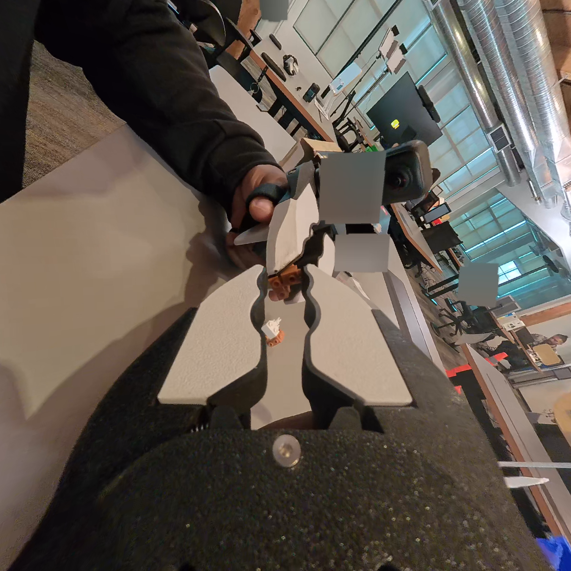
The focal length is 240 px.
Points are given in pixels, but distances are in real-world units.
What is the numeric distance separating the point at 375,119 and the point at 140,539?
234.65 inches

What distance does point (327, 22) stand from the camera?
4527mm

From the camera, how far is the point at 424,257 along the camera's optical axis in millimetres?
2621

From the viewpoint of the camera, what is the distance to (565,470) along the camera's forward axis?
5.506 ft

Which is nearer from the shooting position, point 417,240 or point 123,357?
point 123,357

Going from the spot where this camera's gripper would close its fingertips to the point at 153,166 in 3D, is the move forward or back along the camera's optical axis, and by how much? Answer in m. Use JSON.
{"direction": "forward", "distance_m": 0.118}

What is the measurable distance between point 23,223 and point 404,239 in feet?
9.184

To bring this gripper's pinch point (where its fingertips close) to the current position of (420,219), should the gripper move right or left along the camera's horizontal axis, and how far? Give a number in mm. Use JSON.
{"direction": "right", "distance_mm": 1987}

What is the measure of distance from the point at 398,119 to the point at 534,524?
220.22 inches

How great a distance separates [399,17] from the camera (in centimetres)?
430.8

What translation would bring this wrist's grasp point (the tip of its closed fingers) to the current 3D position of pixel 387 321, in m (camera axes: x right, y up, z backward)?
(0.039, -0.023, 0.054)

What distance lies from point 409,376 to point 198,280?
20.1 cm

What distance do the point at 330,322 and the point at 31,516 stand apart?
0.520ft

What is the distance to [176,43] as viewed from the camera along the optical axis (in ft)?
0.834

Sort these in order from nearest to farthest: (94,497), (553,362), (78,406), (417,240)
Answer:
(94,497), (78,406), (417,240), (553,362)

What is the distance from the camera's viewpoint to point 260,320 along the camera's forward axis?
103mm

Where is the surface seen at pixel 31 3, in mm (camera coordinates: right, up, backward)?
(-173, 192, -163)

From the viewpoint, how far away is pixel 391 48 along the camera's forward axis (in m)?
3.296

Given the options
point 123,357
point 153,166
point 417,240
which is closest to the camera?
point 123,357

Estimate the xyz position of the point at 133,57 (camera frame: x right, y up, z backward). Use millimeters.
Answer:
(-152, 228, -240)

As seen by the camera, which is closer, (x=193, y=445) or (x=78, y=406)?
(x=193, y=445)

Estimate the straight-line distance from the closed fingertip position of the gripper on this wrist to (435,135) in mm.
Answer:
6152

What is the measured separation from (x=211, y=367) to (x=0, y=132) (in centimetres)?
25.0

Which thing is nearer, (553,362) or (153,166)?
(153,166)

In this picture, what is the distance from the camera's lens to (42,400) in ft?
0.413

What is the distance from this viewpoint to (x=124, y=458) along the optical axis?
5.1 centimetres

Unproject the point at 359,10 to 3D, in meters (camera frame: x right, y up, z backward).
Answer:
(1.366, 5.056, -4.410)
